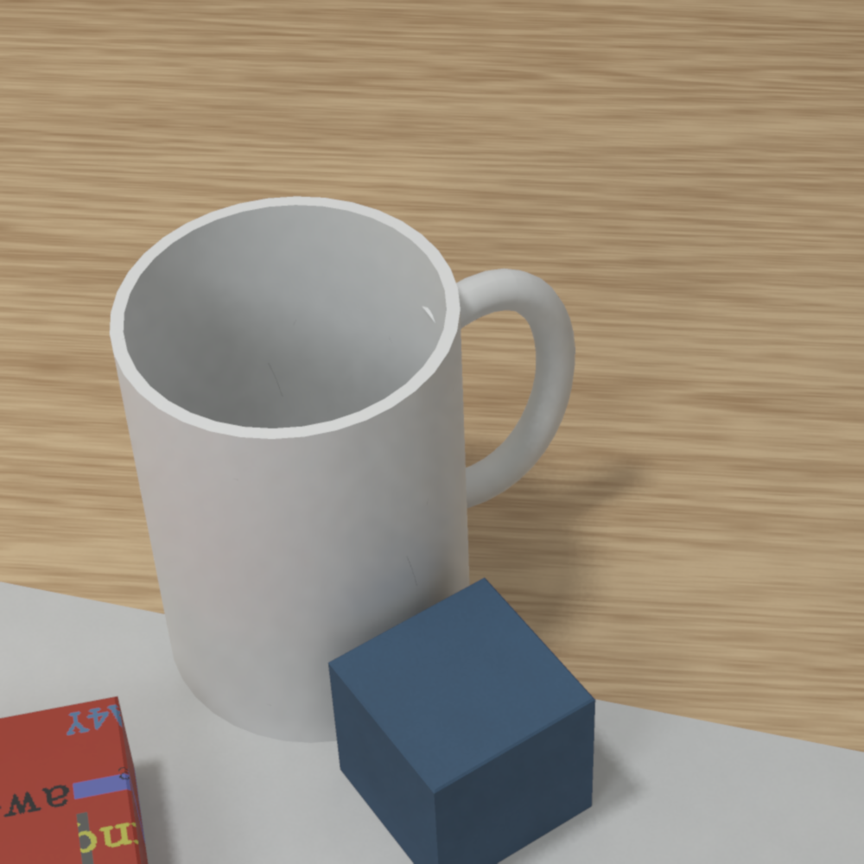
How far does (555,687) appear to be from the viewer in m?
0.50

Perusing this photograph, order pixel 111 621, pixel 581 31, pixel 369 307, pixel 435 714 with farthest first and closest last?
pixel 581 31 → pixel 111 621 → pixel 369 307 → pixel 435 714

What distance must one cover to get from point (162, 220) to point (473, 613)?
221 millimetres

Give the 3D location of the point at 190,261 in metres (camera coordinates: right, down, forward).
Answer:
(-0.057, -0.040, 0.516)

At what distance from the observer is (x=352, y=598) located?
0.51 metres

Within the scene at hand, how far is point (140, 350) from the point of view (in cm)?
51.0

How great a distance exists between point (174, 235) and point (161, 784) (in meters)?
0.14

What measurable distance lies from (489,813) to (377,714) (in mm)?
35

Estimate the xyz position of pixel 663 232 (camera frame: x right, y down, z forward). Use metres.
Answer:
(0.071, -0.061, 0.670)

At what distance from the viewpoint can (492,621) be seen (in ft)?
1.68

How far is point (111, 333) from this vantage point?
488 mm

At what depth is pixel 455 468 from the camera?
511 millimetres

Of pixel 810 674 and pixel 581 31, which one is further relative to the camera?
pixel 581 31

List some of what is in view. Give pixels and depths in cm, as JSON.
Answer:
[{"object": "mug", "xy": [324, 498], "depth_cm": 47.9}]

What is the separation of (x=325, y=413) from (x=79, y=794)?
123 millimetres

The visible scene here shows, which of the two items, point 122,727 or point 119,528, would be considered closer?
point 122,727

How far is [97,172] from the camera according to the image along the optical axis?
699mm

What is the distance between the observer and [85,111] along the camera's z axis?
2.365 ft
